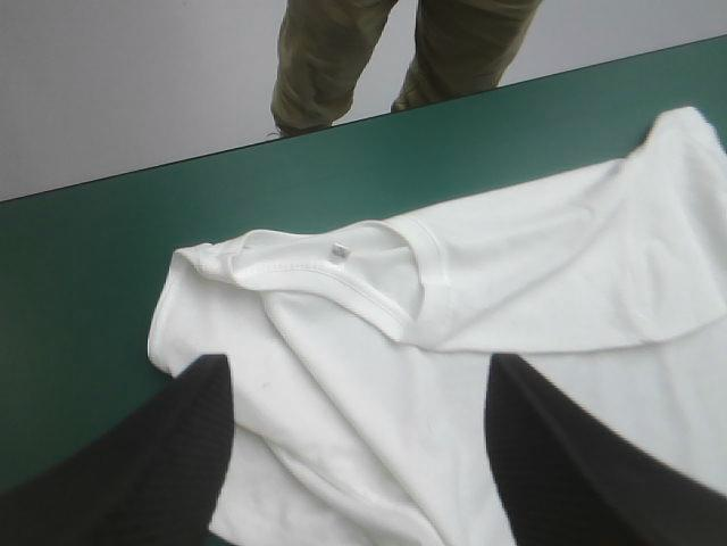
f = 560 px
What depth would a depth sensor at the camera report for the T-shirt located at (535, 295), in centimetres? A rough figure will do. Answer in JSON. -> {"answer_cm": 45}
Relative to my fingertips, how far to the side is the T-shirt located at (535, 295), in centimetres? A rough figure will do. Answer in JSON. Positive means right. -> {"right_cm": 14}
